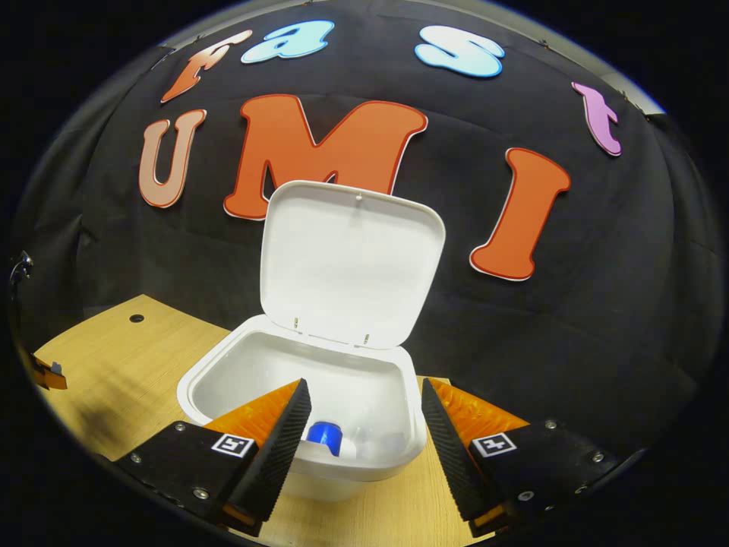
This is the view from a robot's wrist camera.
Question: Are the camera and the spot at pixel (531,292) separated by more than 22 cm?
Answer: yes

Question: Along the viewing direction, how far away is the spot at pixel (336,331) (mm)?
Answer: 279 mm

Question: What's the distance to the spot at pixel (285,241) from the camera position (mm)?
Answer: 243 mm

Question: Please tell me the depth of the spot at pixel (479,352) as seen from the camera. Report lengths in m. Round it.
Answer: 0.51 m

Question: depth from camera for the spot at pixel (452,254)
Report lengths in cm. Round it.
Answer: 42 cm

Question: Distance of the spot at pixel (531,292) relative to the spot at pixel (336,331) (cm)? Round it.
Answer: 42 cm

